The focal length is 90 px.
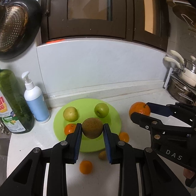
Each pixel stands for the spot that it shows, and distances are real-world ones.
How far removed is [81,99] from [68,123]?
0.12 m

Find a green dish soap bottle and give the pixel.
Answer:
(9,101)

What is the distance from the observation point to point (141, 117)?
0.12m

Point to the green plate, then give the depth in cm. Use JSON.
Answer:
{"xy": [114, 119], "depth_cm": 30.1}

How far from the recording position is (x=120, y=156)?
0.06 meters

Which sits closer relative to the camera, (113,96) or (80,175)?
(80,175)

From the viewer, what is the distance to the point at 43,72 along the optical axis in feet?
0.90

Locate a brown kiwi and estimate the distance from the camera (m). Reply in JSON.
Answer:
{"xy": [92, 127], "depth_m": 0.105}

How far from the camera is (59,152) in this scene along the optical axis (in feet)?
0.19

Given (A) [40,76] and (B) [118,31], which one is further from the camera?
(B) [118,31]

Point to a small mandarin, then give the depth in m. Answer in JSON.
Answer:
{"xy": [69, 129], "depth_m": 0.233}

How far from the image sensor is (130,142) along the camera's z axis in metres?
0.25

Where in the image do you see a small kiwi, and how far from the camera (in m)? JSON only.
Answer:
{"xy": [103, 155], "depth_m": 0.196}

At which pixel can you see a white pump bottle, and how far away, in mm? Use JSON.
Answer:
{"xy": [36, 99], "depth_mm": 225}

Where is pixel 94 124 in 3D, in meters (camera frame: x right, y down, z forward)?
(-0.004, 0.031, 0.107)

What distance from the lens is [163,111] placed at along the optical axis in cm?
13.2

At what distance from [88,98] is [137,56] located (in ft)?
0.95

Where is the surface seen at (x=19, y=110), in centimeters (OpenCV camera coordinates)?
(-23.0, 3.2, 19.5)

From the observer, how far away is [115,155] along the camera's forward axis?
64 millimetres

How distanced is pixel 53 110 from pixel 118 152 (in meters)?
0.34

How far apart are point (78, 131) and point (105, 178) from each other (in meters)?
0.17

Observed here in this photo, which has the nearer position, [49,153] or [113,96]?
[49,153]

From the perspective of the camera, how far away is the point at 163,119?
32.3 centimetres
